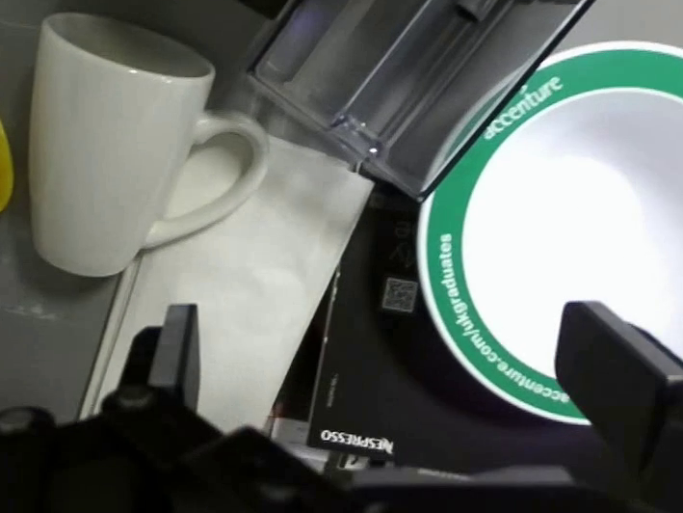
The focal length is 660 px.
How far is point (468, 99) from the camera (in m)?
0.252
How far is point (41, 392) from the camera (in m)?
0.374
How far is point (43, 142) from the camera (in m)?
0.268
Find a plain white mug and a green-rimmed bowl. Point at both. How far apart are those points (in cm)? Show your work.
Plain white mug: pixel (116, 152), depth: about 26.2 cm
Green-rimmed bowl: pixel (619, 225), depth: about 29.8 cm
Gap in the image plane: about 22.3 cm
Depth gap = 29.8 - 26.2 = 3.6 cm
Distance = sqrt(gap in the image plane^2 + depth gap^2) = sqrt(22.3^2 + 3.6^2) = 22.6 cm
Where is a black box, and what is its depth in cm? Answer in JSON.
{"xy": [354, 390], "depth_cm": 33.4}
